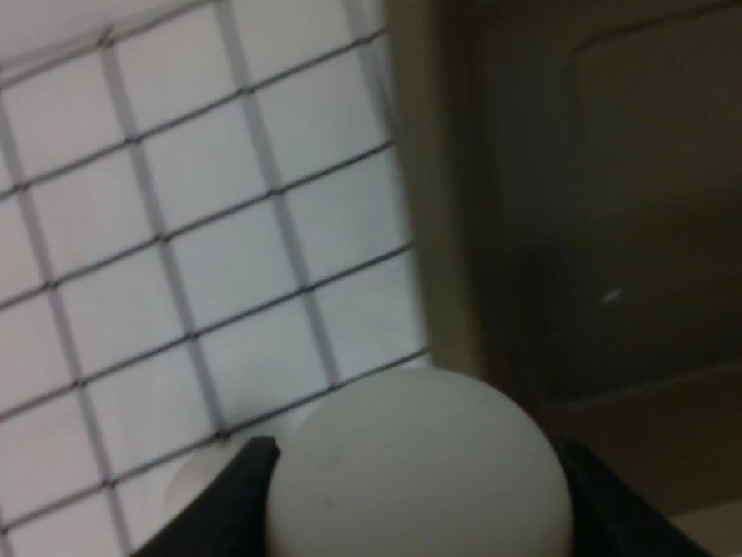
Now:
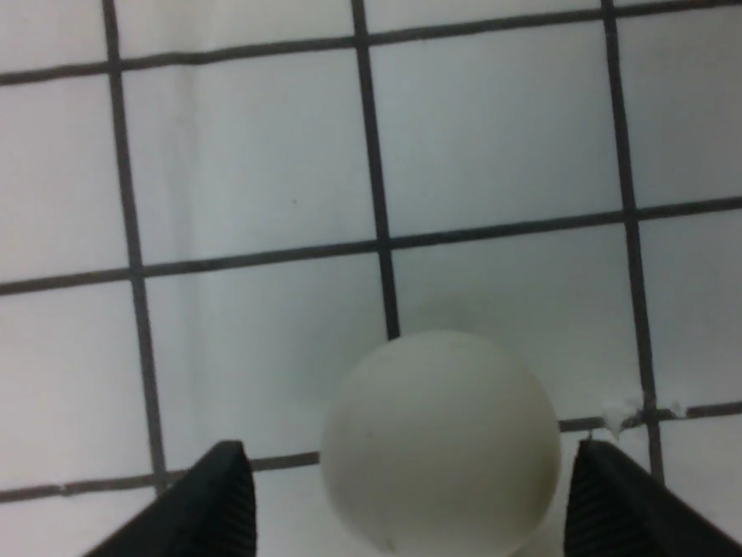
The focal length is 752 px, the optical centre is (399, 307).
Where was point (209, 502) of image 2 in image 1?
on the gripper
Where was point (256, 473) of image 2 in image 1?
on the gripper
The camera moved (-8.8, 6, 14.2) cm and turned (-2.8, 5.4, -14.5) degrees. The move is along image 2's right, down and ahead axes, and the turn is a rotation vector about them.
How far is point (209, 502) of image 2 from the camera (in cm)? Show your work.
Same point in image 1: it moves with the camera, so can't triangulate
Depth ≈ 9.4 cm
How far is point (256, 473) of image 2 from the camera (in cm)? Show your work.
Same point in image 1: it moves with the camera, so can't triangulate
Depth ≈ 14.8 cm
